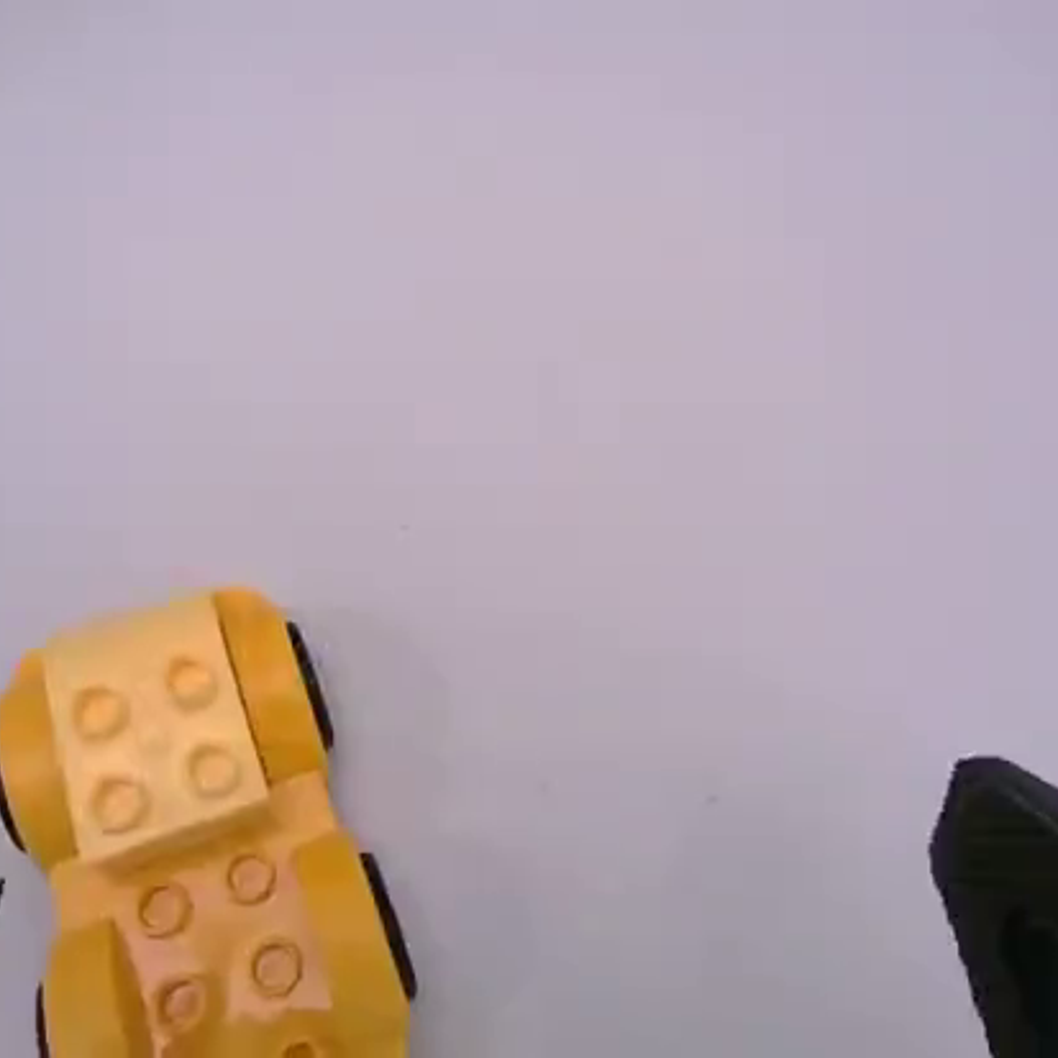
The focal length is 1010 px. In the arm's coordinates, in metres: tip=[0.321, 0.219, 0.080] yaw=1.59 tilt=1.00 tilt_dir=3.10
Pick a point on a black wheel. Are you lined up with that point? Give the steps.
Black wheel: at (372, 872)
Going straight down, the gripper lands at: (413, 942)
Offset right in the image ≈ -0.009 m
Offset up in the image ≈ 0.010 m
Image right, in the arm's axes = (cos(yaw), sin(yaw)) = (cos(1.59), sin(1.59)) = (-0.019, 1.000)
Image up, in the arm's axes = (-sin(yaw), cos(yaw)) = (-1.000, -0.019)
Move = offset right × image right + offset up × image up = -0.009 × (-0.019, 1.000) + 0.010 × (-1.000, -0.019) = (-0.010, -0.009) m
New position = tip + move = (0.321, 0.219) + (-0.010, -0.009) = (0.311, 0.210) m
Distance to move = √((-0.010)² + (-0.009)²) = 0.013 m
Lined up (within 0.02 m)? 0.013 < 0.02, so yes
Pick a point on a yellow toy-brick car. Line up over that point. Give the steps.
Yellow toy-brick car: at (162, 736)
Going straight down, the gripper lands at: (413, 942)
Offset right in the image ≈ -0.045 m
Offset up in the image ≈ 0.029 m
Image right, in the arm's axes = (cos(yaw), sin(yaw)) = (cos(1.59), sin(1.59)) = (-0.019, 1.000)
Image up, in the arm's axes = (-sin(yaw), cos(yaw)) = (-1.000, -0.019)
Move = offset right × image right + offset up × image up = -0.045 × (-0.019, 1.000) + 0.029 × (-1.000, -0.019) = (-0.028, -0.046) m
New position = tip + move = (0.321, 0.219) + (-0.028, -0.046) = (0.293, 0.173) m
Distance to move = √((-0.028)² + (-0.046)²) = 0.054 m
Lined up before the move (within 0.02 m)? 0.054 ≥ 0.02, so no
